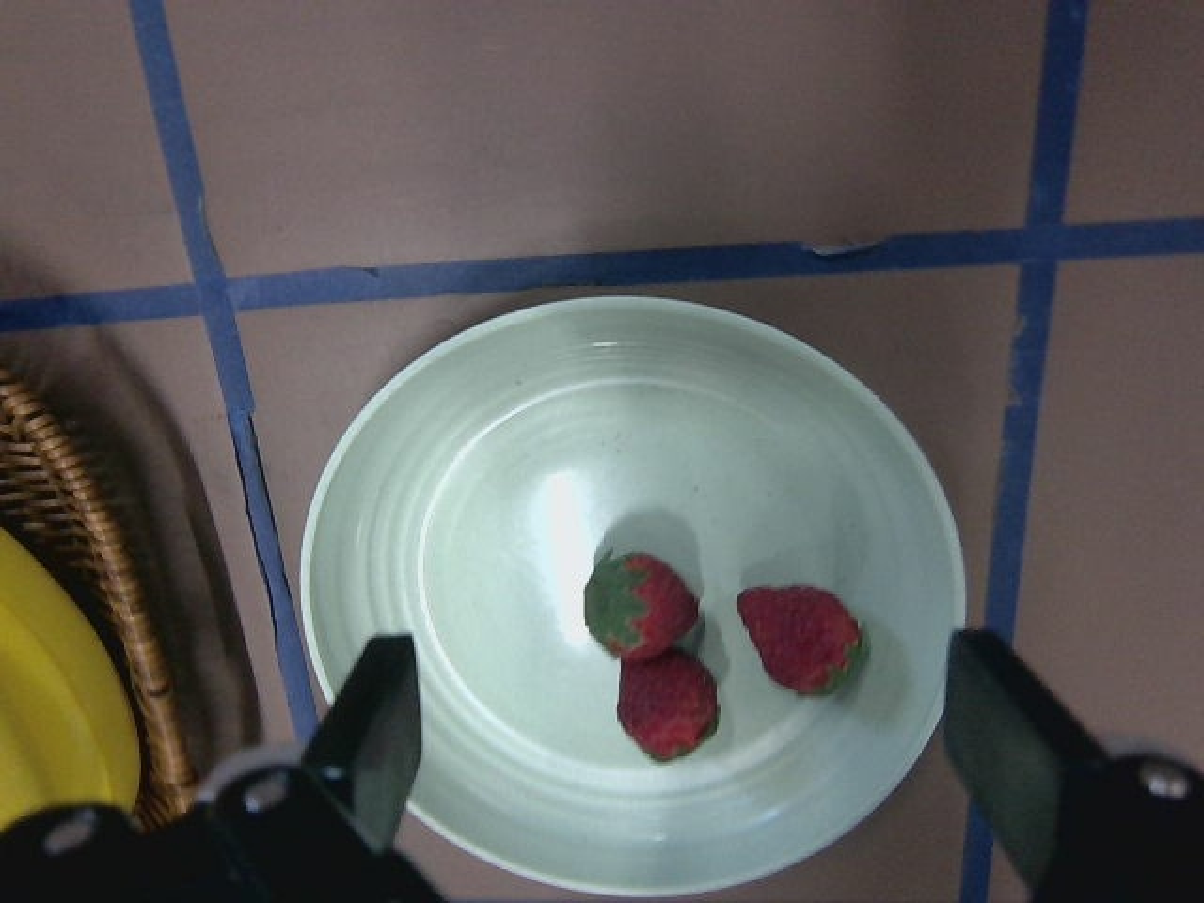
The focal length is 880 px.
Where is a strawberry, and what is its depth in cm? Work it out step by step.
Position in the image: (804, 631)
Edge pixels: (753, 639), (862, 639)
Size in pixels = 862 - 753 = 109 px
Actual size ≈ 3.2 cm
Distance = focal length × actual size / size in pixels = 880 × 3.2 / 109 = 25.8 cm
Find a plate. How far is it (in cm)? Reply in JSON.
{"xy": [570, 431], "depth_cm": 25.9}
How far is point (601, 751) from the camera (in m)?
0.299
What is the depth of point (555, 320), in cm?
23.8
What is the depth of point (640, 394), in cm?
25.1
